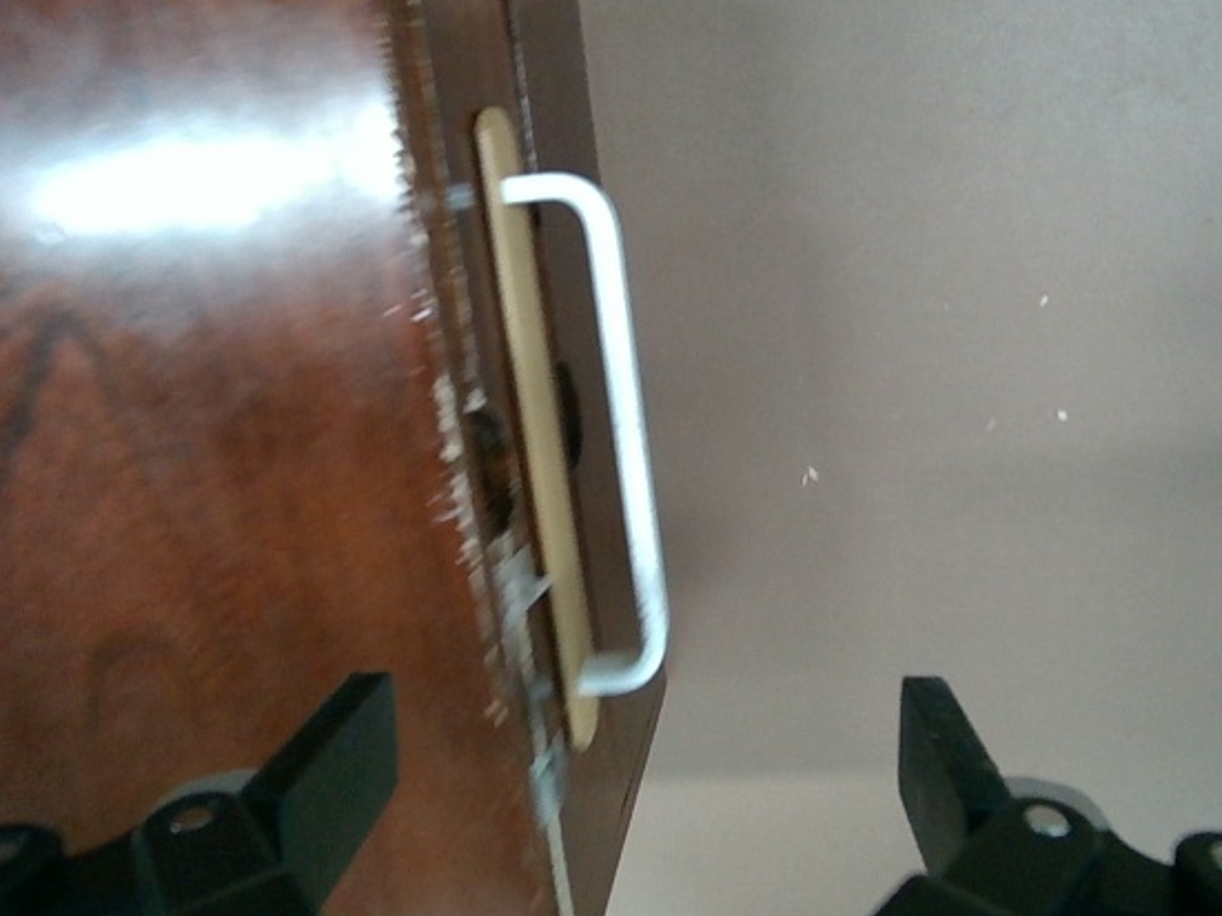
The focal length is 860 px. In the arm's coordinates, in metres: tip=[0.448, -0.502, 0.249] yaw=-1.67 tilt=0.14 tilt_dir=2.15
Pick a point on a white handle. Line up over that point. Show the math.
White handle: pixel (608, 675)
Spot straight below the gripper: (739, 429)
Gap right in the picture ≈ -0.032 m
Gap up in the picture ≈ -0.045 m
Picture right, in the arm's axes = (cos(yaw), sin(yaw)) = (cos(-1.67), sin(-1.67)) = (-0.099, -0.995)
Picture up, in the arm's axes = (-sin(yaw), cos(yaw)) = (0.995, -0.099)
Move = gap right * picture right + gap up * picture up = -0.032 * (-0.099, -0.995) + (-0.045) * (0.995, -0.099) = (-0.042, 0.036) m
Goal = tip + move = (0.448, -0.502) + (-0.042, 0.036) = (0.406, -0.466) m
Distance to move = sqrt((-0.042)^2 + 0.036^2) = 0.055 m
Lined up already (within 0.02 m)? 0.055 >= 0.02, so no
